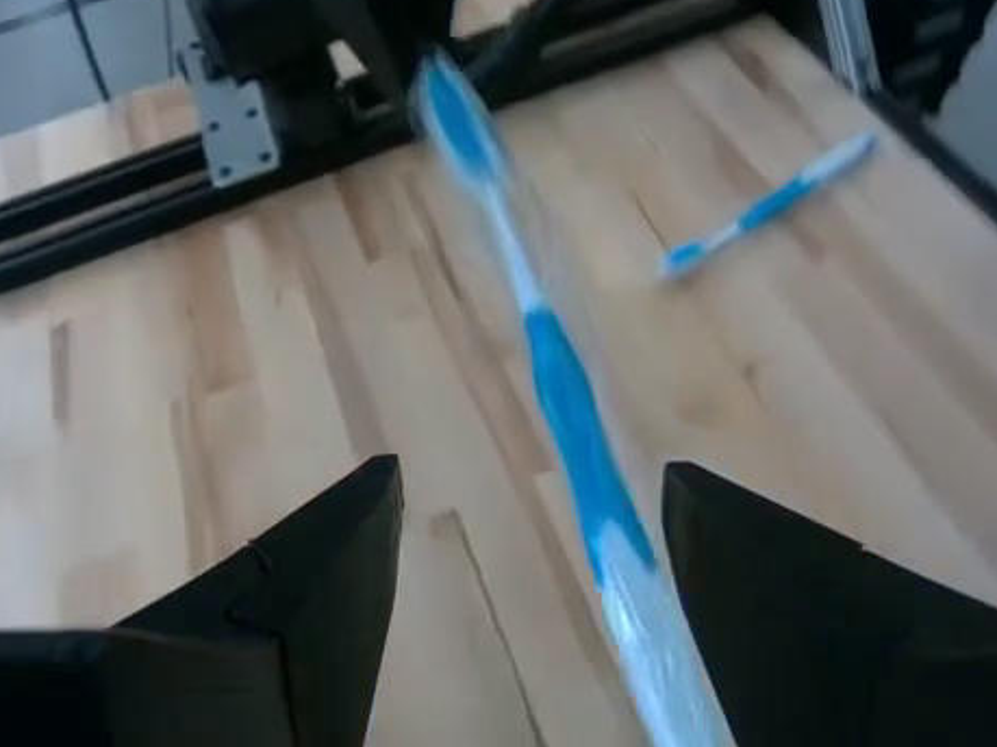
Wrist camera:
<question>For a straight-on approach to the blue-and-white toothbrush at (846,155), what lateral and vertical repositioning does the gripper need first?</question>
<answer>right: 23.1 centimetres / up: 2.9 centimetres</answer>
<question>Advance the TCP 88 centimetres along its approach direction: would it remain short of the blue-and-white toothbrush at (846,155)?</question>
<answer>nope</answer>
